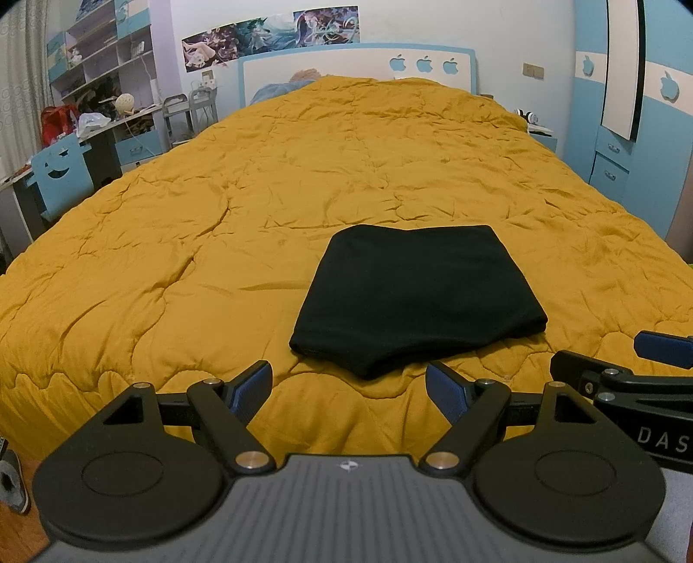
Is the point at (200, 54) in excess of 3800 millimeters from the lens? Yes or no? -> No
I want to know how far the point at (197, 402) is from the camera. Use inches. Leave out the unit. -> 3.2
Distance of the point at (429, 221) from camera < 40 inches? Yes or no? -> Yes
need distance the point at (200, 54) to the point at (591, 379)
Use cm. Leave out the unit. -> 256.7
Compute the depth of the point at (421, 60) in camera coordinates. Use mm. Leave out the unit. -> 1627
